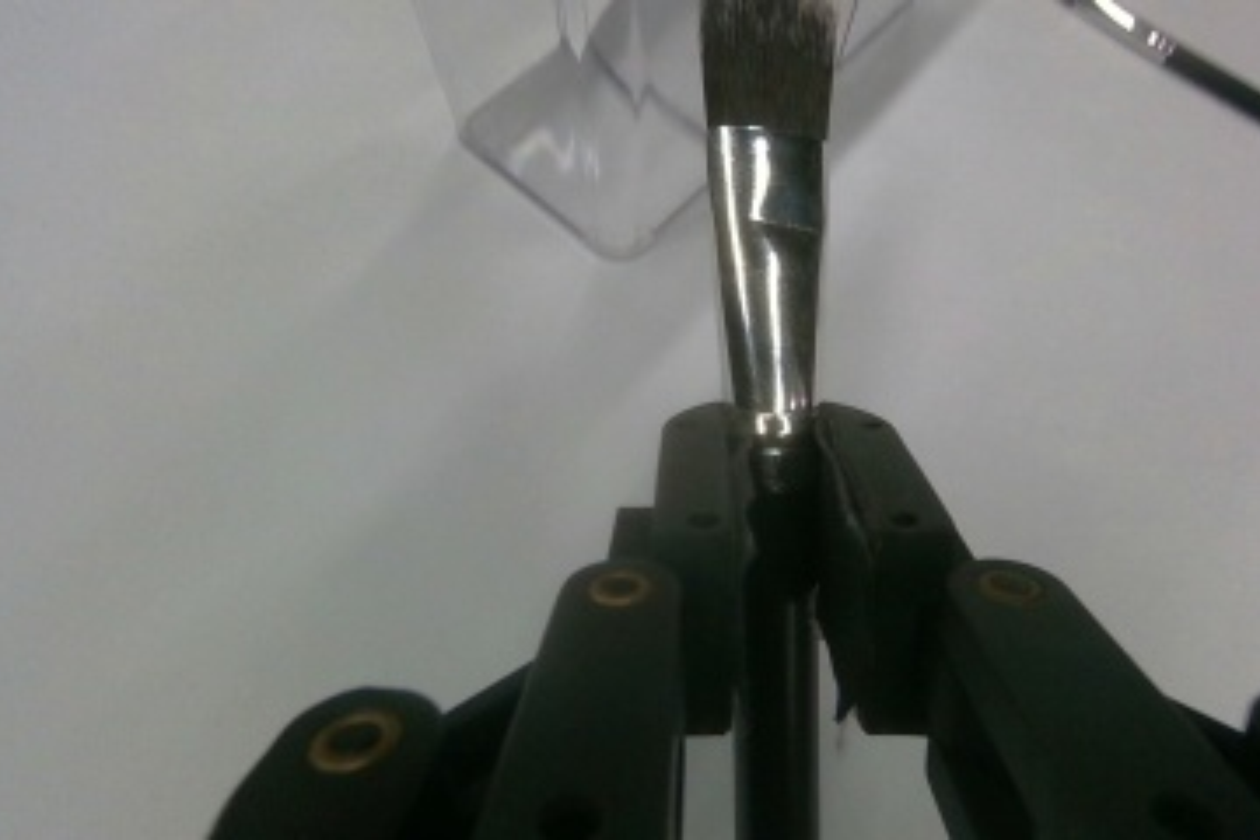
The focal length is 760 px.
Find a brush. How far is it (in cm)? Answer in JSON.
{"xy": [768, 337], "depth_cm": 8.3}
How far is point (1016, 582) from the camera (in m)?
0.070
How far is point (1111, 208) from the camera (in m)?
0.192
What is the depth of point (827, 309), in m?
0.176
